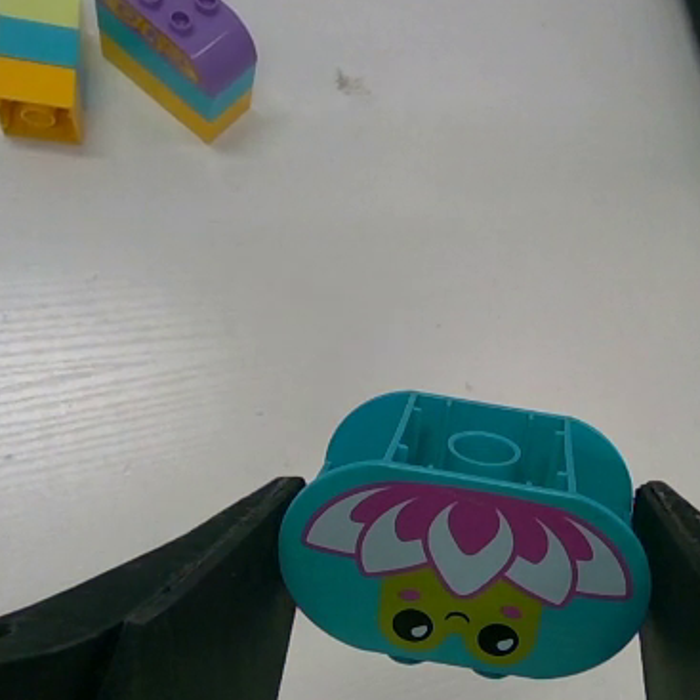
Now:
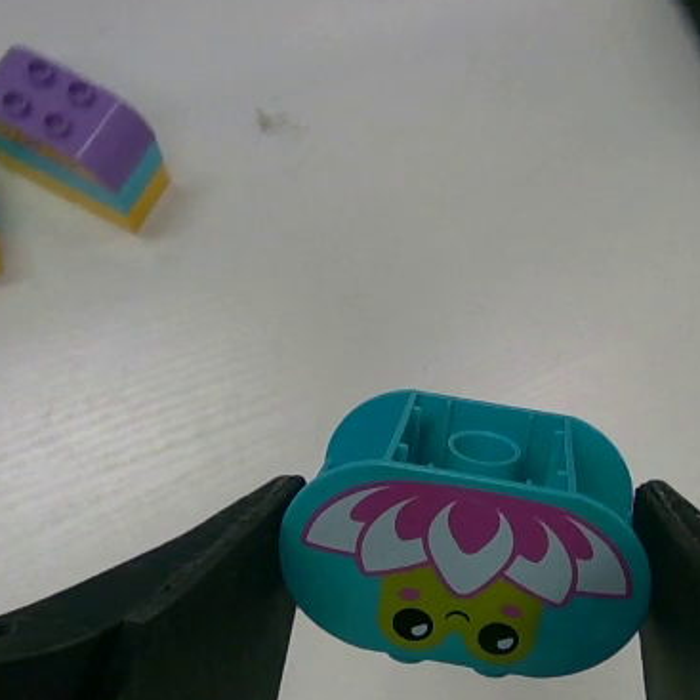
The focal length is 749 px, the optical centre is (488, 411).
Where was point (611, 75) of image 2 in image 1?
[643, 124]
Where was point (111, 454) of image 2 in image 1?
[143, 328]
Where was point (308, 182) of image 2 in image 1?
[369, 141]
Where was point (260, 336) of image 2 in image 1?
[300, 260]
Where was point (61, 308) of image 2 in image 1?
[128, 189]
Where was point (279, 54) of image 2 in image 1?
[367, 29]
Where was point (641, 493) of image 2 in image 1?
on the gripper
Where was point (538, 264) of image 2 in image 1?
[553, 263]
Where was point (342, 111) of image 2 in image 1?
[411, 91]
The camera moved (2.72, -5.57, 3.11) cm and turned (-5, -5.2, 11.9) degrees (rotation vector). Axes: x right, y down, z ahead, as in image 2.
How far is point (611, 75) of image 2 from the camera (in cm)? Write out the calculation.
In image 1: (643, 124)
Lens distortion: small
Without the rotation = (643, 124) rotated by (5, 5.2, -11.9) degrees = (649, 5)
Disparity in y = 5 − 75 = -70 px
Pixels from centre = 5 − 411 = -406 px
Depth = (focal length × move down − pixels from centre × move ahead) ÷ disparity = (749 × (-5.57) − (-406) × 3.11) ÷ (-70) = (-4171.93 − (-1262.66)) ÷ (-70) = -2909.27 ÷ (-70) = 41.6 cm
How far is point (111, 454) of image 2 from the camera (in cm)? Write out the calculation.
In image 1: (143, 328)
Lens distortion: small
Without the rotation = (143, 328) rotated by (5, 5.2, -11.9) degrees = (203, 330)
Disparity in y = 330 − 454 = -124 px
Pixels from centre = 330 − 411 = -81 px
Depth = (focal length × move down − pixels from centre × move ahead) ÷ disparity = (749 × (-5.57) − (-81) × 3.11) ÷ (-124) = (-4171.93 − (-251.91)) ÷ (-124) = -3920.02 ÷ (-124) = 31.6 cm
